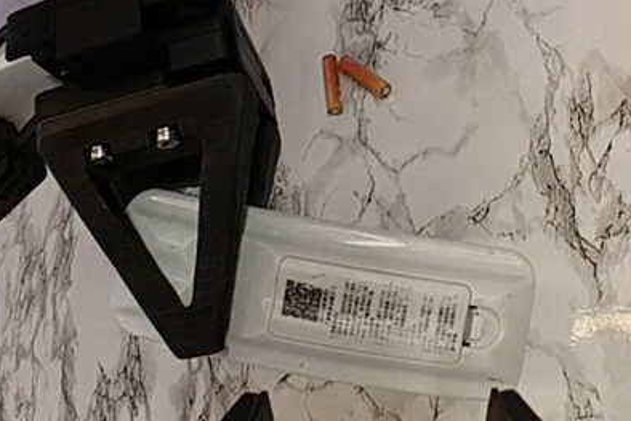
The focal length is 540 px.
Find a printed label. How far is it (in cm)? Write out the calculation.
Pixel: (354, 309)
Edges: (274, 296), (464, 326)
Apparent size = √((464 − 274)² + (326 − 296)²) = 192 px
True size ≈ 5.5 cm
Depth = focal length × true size / apparent size = 540 × 5.5 / 192 = 15.5 cm
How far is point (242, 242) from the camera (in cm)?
15.5
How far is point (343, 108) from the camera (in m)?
0.355
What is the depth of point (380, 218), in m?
0.315
